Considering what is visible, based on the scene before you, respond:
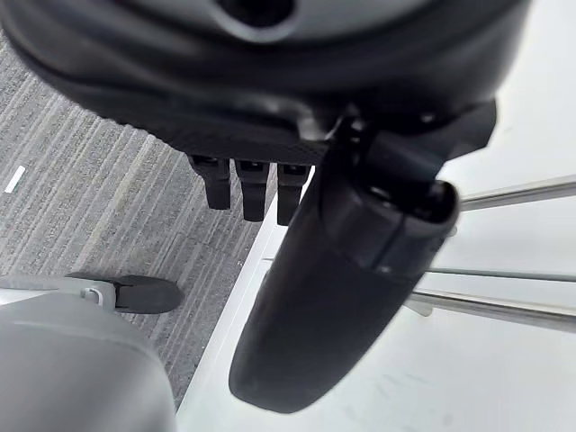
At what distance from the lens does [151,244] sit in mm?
610

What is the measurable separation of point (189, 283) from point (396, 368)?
22.24 inches

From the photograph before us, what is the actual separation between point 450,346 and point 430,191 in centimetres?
13.6

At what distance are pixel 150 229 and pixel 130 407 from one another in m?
0.565

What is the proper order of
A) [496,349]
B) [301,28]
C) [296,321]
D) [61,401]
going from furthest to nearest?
[496,349]
[61,401]
[296,321]
[301,28]

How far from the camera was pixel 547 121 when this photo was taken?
0.534 ft

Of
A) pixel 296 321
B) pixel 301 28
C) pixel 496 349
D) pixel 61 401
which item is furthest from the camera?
pixel 496 349

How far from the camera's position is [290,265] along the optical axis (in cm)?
6.3

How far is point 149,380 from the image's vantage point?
5.18 inches

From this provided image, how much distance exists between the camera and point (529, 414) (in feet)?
0.377

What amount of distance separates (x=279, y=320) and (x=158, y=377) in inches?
4.34

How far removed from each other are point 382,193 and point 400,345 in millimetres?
164

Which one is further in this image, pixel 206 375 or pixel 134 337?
pixel 206 375

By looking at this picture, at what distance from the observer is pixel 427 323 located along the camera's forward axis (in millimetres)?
173

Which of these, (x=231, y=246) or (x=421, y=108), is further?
(x=231, y=246)

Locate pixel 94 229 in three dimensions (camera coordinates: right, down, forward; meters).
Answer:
(-0.423, 0.007, 0.563)

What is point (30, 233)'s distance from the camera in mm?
515

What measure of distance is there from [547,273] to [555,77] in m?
0.129

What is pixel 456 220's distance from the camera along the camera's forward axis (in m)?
0.055

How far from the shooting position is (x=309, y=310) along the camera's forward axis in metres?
0.066

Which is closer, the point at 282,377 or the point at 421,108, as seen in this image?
the point at 421,108

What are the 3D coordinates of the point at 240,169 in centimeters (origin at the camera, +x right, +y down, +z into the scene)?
(-2.6, -2.5, 12.0)

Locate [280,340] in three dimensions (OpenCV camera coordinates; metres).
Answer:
(-0.005, 0.030, 0.073)
